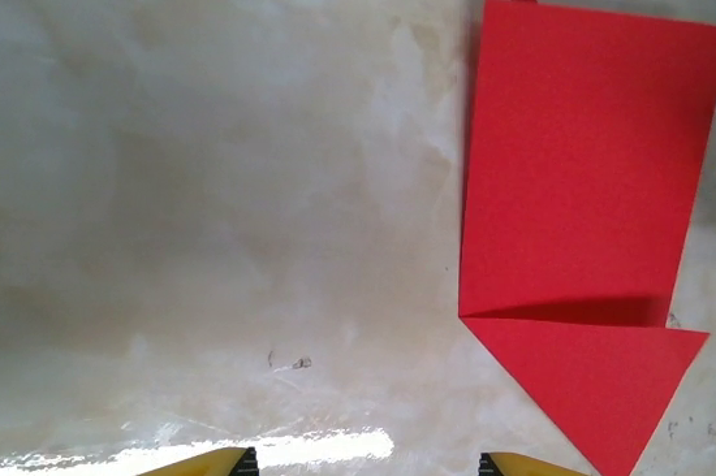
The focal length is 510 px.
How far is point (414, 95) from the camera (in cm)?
15.2
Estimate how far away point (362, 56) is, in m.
0.14
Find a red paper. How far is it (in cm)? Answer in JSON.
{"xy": [595, 102], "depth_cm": 17.1}
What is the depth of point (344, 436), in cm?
15.9
